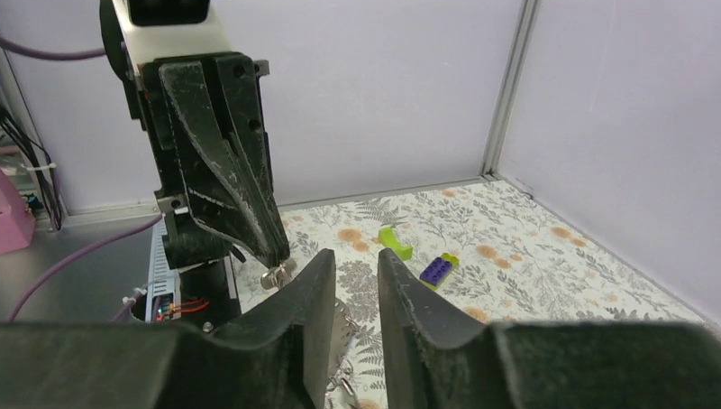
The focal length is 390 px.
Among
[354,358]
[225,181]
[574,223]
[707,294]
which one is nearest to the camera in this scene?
[225,181]

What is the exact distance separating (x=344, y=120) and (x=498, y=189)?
16.63 inches

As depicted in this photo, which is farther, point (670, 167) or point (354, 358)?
point (670, 167)

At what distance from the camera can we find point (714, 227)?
63.6cm

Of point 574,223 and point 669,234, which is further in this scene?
point 574,223

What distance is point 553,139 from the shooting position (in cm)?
90.8

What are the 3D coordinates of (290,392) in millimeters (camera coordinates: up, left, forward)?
(-34, 13, 71)

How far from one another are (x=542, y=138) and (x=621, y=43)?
0.841 ft

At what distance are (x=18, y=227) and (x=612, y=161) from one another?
110.8 cm

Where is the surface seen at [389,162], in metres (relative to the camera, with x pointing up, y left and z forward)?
(0.105, -0.074, 0.994)

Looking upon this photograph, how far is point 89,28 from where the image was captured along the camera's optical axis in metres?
0.63

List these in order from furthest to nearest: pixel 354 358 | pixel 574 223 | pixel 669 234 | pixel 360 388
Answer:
pixel 574 223
pixel 669 234
pixel 354 358
pixel 360 388

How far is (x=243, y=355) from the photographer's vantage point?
4.4 centimetres

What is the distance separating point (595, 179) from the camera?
32.45 inches

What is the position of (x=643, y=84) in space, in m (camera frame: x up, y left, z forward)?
(0.218, -0.514, 0.707)

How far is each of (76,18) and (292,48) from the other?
0.35 meters

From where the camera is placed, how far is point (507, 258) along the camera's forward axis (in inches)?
29.03

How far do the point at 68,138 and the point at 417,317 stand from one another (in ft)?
2.76

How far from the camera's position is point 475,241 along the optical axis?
78.0cm

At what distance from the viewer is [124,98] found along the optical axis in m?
0.70

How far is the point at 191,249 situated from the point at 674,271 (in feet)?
2.68

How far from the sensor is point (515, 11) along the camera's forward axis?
0.91 m
